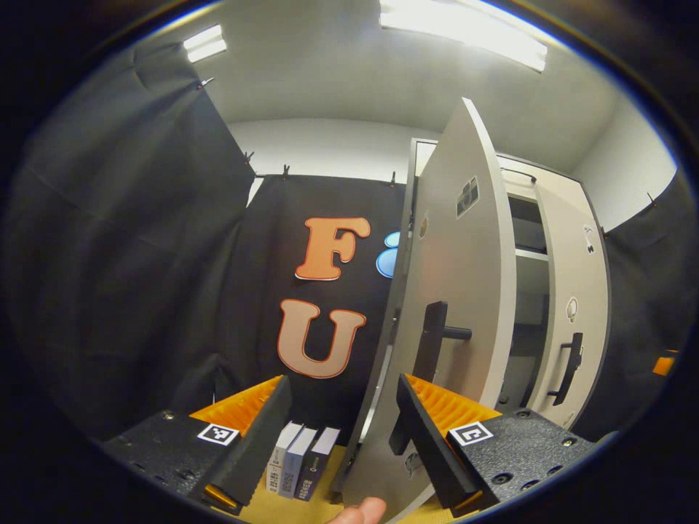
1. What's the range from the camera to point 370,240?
864 mm.
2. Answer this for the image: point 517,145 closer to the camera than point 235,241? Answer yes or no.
No.
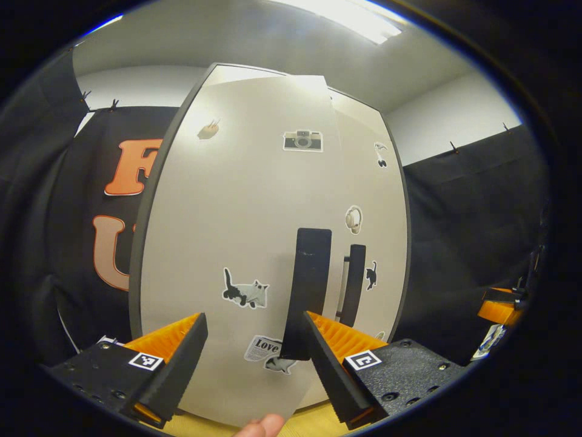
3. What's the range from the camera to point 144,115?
589 mm.
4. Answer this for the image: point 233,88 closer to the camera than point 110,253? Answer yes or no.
Yes.
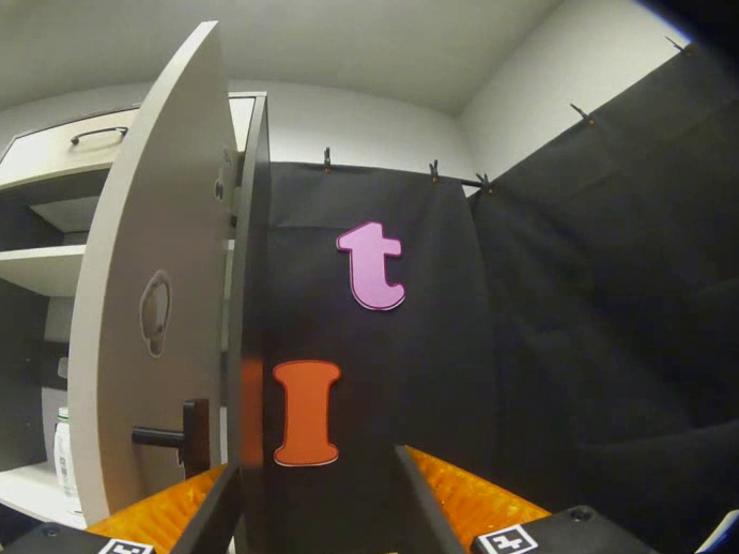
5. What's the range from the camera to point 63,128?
398 mm.
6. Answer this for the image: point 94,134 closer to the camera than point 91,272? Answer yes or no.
No.
